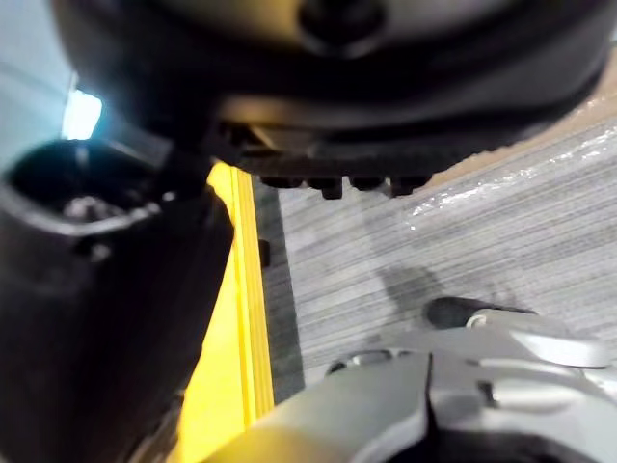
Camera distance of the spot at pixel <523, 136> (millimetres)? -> Approximately 65 millimetres.
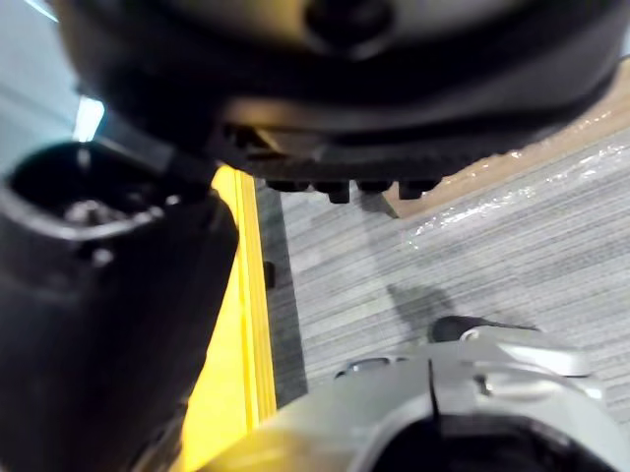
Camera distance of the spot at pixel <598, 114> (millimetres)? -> Approximately 487 millimetres.
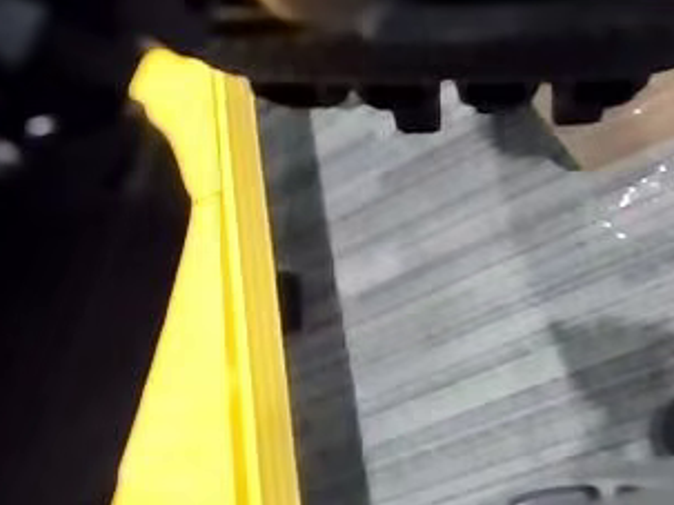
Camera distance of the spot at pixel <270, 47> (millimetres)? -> Approximately 68 millimetres.
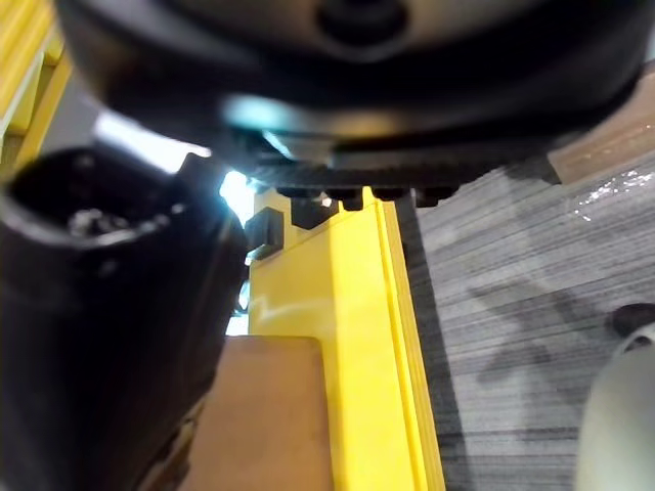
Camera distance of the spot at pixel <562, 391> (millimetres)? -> Approximately 544 millimetres.
